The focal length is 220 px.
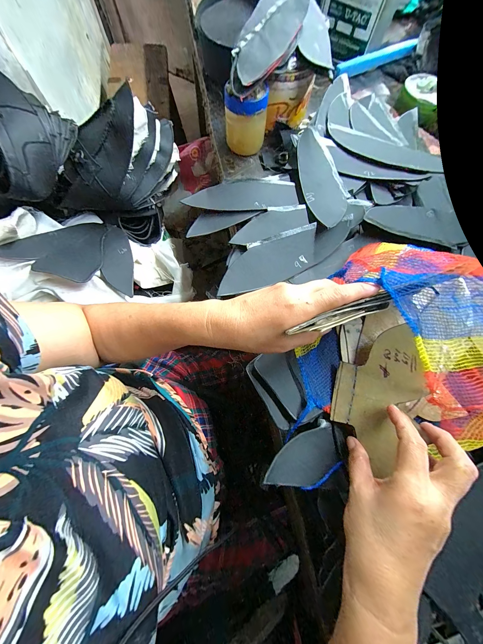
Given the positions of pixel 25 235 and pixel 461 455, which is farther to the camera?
pixel 25 235

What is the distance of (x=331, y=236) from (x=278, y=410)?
0.871 feet

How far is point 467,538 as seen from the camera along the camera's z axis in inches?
9.71

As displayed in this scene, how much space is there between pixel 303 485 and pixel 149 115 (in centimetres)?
69.2

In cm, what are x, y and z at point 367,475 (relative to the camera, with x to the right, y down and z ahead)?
(11.6, 14.2, 20.7)

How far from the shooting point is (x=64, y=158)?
448mm

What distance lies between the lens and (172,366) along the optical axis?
464 millimetres

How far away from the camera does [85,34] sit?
105.1cm

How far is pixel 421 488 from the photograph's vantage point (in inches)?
6.77

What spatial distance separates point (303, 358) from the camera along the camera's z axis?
0.892 ft

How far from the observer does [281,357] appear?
0.288 m

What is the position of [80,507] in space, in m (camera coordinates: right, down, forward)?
(-0.127, 0.147, 0.176)

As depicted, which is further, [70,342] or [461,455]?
[70,342]

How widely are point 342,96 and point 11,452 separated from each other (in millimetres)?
675

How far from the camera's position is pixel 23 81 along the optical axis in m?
0.603

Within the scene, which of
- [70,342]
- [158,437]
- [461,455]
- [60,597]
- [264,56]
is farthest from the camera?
[264,56]

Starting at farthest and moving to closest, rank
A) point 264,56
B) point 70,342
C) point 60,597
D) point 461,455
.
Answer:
point 264,56
point 70,342
point 461,455
point 60,597

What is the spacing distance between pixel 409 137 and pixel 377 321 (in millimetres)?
394

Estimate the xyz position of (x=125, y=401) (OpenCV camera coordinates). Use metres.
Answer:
(-0.129, 0.089, 0.248)

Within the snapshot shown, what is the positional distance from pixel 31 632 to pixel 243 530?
0.370 metres

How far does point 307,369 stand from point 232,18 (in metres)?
0.821

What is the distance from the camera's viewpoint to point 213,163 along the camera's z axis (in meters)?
0.665

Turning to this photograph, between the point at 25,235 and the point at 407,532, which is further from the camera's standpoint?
the point at 25,235
